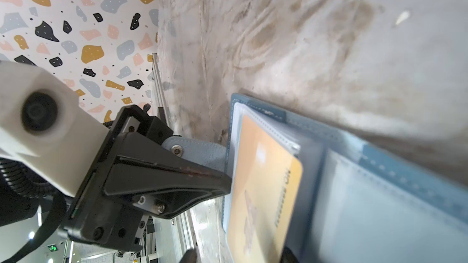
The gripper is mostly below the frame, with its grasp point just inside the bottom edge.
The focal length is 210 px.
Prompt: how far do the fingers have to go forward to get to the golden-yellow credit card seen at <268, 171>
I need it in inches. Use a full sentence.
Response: To be level with the golden-yellow credit card seen at <268, 171>, the gripper must still advance 0.6in.

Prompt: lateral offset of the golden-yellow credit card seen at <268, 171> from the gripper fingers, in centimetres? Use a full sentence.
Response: The horizontal offset in the image from the tool tip to the golden-yellow credit card seen at <268, 171> is 1.5cm right.

